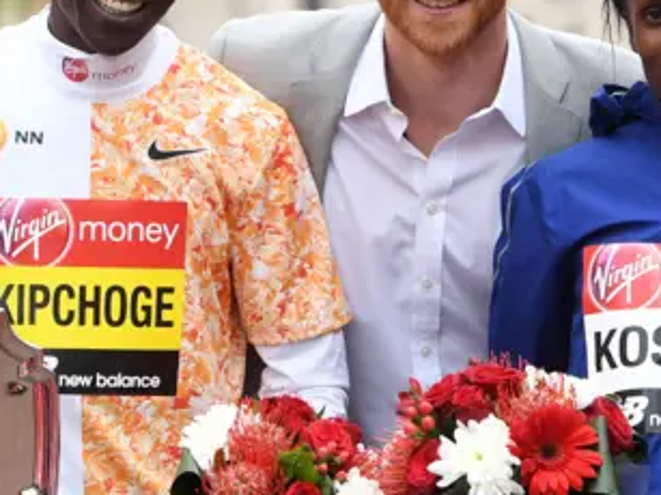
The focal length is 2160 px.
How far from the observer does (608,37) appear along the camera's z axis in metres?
4.52

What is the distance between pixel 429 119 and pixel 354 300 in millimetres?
422

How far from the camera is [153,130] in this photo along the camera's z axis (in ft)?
12.8

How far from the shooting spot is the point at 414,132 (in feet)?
14.9

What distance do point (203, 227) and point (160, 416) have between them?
1.13ft

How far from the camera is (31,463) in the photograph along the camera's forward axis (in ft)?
12.0

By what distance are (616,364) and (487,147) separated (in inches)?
31.7

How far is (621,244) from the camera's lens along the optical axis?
3.89m

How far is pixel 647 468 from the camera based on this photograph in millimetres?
3682

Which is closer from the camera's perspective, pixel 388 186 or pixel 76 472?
pixel 76 472

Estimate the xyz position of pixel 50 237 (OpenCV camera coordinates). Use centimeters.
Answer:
(-50, -2, 386)

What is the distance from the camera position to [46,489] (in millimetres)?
3629

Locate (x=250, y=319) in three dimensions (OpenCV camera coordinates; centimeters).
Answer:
(-15, 13, 399)

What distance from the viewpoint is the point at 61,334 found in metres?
3.86

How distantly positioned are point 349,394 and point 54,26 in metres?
1.02

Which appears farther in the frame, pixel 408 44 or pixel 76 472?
pixel 408 44

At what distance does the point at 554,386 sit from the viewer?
3.55 m

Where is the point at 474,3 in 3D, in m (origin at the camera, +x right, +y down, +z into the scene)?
(0.29, -0.49, 4.30)

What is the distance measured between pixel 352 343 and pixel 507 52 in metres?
0.71

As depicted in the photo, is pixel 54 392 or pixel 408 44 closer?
pixel 54 392

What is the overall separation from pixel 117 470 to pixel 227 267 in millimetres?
423
